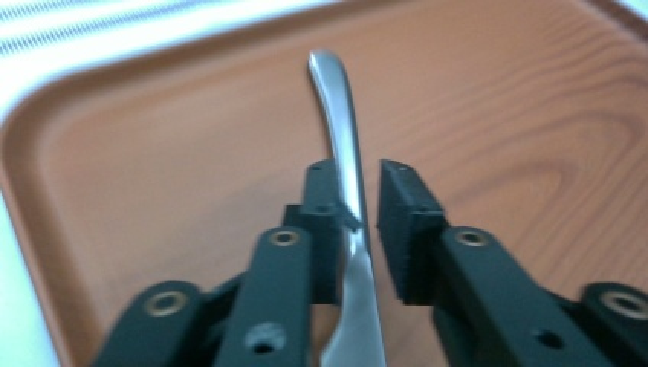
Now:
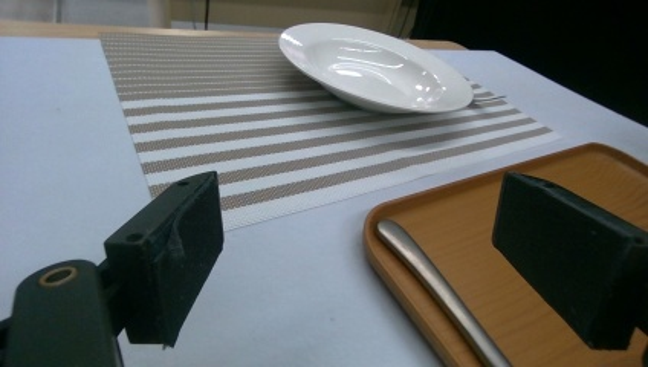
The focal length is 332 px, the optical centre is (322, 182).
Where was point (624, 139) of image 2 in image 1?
out of view
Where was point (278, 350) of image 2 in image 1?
out of view
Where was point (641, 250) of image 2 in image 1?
on the gripper
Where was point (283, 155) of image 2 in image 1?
out of view
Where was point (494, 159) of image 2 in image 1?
out of view
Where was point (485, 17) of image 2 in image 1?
out of view
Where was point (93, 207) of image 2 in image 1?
out of view
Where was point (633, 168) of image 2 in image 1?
out of view
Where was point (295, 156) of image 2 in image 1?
out of view
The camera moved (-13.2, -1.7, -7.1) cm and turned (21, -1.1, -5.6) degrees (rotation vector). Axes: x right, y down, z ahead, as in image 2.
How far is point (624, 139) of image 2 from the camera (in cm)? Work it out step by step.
Match in image 1: out of view, so can't triangulate
Depth ≈ 44.3 cm
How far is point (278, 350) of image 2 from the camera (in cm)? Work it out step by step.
Match in image 1: out of view, so can't triangulate
Depth ≈ 14.5 cm
